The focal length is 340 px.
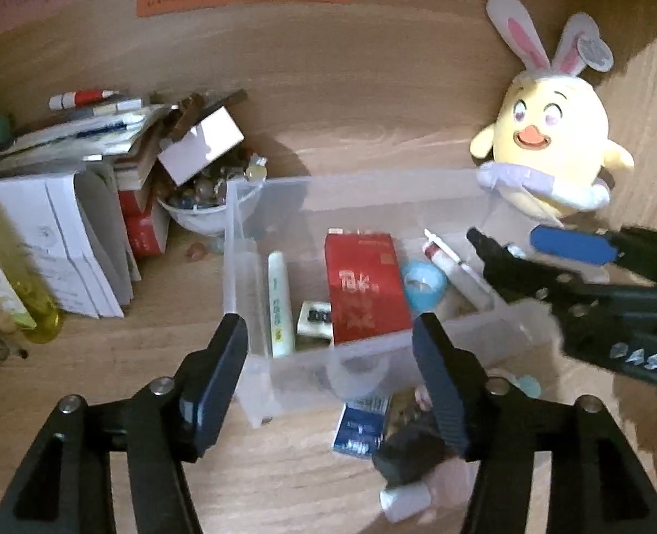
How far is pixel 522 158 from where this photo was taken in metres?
0.311

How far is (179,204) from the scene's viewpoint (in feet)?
0.868

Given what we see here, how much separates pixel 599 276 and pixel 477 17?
1.032ft

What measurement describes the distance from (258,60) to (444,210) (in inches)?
9.28

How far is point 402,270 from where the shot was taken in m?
0.267

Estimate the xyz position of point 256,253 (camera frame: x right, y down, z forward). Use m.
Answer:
(-0.061, -0.011, 0.281)

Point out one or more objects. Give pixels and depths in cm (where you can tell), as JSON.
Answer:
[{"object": "red packet", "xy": [364, 286], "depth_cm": 24.5}, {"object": "clear plastic bin", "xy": [375, 357]}, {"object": "blue box", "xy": [358, 423], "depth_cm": 19.2}, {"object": "yellow chick plush", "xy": [545, 159], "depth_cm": 28.9}, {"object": "pale green tube", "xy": [279, 302], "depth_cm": 24.1}, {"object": "blue tape roll", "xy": [421, 286], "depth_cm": 25.5}]

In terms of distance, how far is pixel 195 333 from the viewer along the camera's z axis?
0.240 meters

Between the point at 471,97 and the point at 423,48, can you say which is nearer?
the point at 423,48

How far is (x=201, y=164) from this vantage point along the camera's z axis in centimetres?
26.2

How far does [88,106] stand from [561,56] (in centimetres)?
52.6

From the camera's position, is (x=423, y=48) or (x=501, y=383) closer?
(x=501, y=383)

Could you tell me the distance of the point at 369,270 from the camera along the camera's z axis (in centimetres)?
25.3

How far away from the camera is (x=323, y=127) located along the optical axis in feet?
1.141

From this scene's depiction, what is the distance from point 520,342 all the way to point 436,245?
0.120m

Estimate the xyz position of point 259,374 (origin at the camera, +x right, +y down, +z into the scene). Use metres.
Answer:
(-0.030, 0.048, 0.142)

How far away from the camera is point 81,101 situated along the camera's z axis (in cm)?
23.2

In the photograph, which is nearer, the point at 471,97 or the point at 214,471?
the point at 214,471
